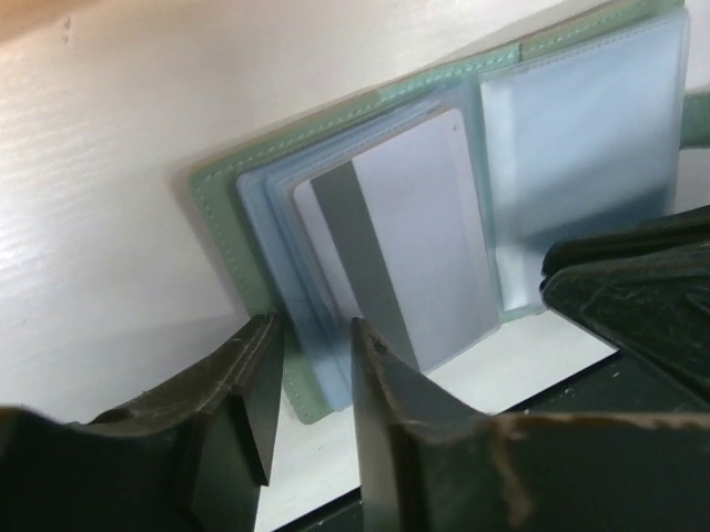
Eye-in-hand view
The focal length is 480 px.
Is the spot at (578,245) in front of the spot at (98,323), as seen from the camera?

no

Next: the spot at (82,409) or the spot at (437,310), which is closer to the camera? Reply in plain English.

The spot at (82,409) is closest.

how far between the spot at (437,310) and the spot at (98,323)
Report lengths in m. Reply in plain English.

They're about 0.109 m apart.

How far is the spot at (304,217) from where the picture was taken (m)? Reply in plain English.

Approximately 0.133 m.

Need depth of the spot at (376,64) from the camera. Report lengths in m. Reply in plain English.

It's roughly 0.132 m from the lens.

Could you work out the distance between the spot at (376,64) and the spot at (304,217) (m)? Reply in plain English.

Close to 0.046 m.

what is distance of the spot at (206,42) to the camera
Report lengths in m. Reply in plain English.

Around 0.113 m.

